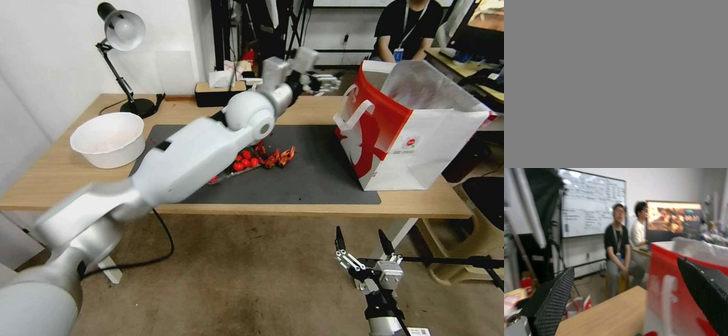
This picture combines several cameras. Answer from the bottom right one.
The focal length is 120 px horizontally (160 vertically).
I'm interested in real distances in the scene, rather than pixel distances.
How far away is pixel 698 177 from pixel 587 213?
14.870 ft

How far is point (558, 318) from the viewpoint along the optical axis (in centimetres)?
9.0

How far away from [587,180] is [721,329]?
2.575 metres

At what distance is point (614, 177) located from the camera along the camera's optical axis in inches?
109.61

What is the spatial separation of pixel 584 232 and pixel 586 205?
1.273ft

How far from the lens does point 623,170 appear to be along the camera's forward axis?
2891mm

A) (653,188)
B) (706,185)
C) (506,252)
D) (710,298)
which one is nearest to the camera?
(710,298)

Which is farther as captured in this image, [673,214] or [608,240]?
[608,240]

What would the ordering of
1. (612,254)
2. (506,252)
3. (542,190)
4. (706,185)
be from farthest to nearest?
(706,185) → (612,254) → (506,252) → (542,190)

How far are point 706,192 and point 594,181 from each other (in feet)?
14.180

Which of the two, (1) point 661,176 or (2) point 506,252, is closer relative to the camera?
(2) point 506,252

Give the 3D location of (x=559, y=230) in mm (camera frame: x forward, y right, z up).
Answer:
(2141, -983, 283)

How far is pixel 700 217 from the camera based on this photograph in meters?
1.392

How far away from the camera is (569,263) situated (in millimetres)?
2600

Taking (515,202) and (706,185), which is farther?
(706,185)

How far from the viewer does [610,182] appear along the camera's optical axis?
2676mm

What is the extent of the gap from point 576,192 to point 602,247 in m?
1.130

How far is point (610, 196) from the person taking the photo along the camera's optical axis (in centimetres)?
270.4

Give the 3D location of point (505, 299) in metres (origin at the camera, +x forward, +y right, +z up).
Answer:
(0.880, -0.804, -0.258)

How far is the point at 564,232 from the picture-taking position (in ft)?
7.246

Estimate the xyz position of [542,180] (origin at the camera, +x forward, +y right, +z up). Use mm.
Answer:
(925, -551, 400)

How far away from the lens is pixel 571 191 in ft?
7.177

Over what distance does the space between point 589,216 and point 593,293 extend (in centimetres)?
112.6
